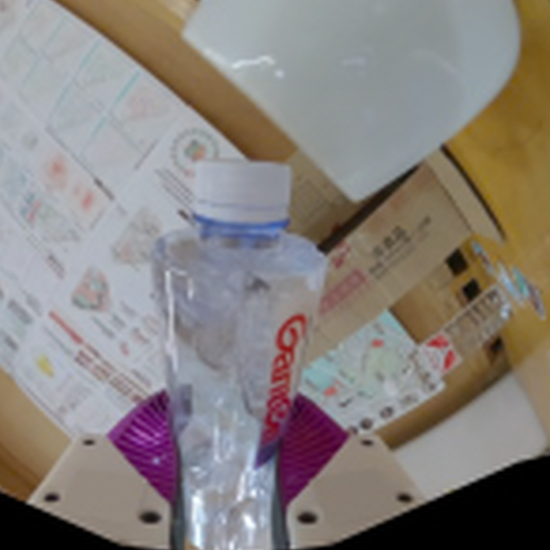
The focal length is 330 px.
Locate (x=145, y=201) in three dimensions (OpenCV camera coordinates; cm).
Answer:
(-24.2, -13.9, 57.7)

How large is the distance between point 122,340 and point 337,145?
2.602 feet

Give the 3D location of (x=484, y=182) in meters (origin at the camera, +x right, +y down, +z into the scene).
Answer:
(0.180, -0.073, 0.227)

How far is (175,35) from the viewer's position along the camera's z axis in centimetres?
45.5

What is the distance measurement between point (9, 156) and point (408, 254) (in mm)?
829

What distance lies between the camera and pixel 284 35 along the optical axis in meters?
0.062

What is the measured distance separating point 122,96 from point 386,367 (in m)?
0.795

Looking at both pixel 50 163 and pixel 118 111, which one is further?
pixel 50 163

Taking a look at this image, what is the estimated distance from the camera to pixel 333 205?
414 millimetres

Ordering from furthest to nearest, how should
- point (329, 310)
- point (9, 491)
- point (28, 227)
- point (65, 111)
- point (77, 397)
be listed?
point (9, 491)
point (77, 397)
point (28, 227)
point (65, 111)
point (329, 310)

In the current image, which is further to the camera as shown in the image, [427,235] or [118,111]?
[118,111]

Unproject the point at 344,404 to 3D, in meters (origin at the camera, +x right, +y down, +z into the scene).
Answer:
(0.184, 0.327, 0.778)

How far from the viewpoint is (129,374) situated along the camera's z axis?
79.7 centimetres

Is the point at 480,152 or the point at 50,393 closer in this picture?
the point at 480,152

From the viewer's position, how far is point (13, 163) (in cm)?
55.1

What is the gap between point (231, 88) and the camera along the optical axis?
1.642 ft

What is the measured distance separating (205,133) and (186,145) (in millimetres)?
40

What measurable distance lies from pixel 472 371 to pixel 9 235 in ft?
4.154

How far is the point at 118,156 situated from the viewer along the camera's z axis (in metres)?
0.542

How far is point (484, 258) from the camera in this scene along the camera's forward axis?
39.1 centimetres

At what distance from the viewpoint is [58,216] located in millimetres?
605

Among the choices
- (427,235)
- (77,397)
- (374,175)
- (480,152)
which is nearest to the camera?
(374,175)

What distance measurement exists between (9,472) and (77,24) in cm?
244.1
